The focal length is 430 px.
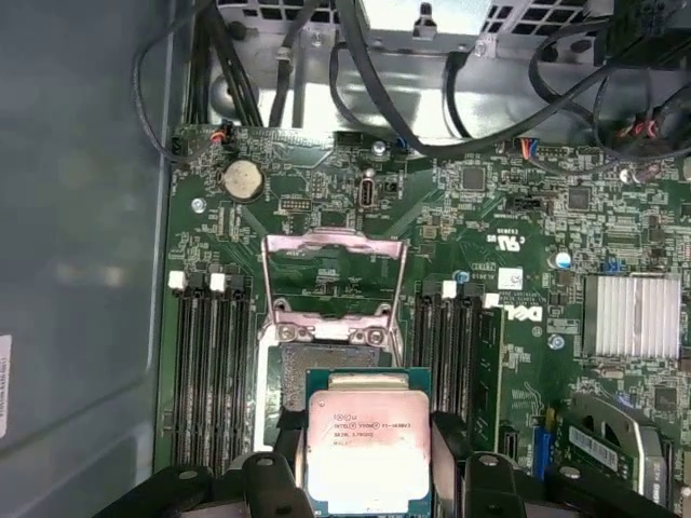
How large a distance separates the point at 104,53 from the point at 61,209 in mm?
68

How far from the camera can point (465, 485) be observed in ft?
0.33

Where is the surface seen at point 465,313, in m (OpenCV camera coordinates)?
(0.064, 0.025, 0.224)

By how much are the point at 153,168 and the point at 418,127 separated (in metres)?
0.14

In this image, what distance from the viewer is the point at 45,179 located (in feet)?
0.45

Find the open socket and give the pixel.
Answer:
[325,362]

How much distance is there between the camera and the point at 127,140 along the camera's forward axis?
189mm

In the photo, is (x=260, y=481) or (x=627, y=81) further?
(x=627, y=81)

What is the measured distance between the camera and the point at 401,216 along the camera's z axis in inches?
9.09

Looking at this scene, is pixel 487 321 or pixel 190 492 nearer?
pixel 190 492

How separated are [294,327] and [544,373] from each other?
5.38 inches

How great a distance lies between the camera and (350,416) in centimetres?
15.0

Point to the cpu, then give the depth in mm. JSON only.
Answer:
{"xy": [369, 442], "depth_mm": 150}

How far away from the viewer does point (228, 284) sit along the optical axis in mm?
218

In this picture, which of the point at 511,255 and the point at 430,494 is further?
the point at 511,255

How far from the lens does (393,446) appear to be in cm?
15.0

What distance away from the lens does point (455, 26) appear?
0.491 ft

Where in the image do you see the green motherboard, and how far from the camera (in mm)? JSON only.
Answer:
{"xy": [325, 194], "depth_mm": 231}

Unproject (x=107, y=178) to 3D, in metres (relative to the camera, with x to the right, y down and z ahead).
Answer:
(-0.097, -0.035, 0.174)

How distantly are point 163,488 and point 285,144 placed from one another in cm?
17.8
